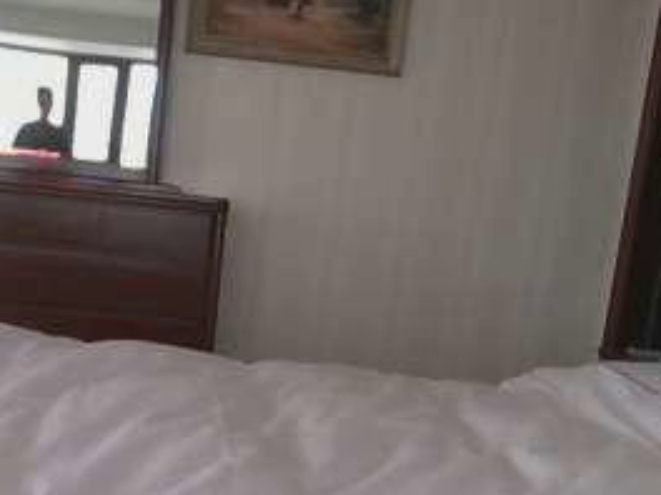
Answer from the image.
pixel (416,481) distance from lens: 106.1 cm.
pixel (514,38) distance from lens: 383.4 cm.
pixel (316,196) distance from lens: 374.3 cm.
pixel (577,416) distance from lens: 154.3 cm.
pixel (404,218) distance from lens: 380.6 cm.
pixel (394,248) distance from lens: 380.5 cm.
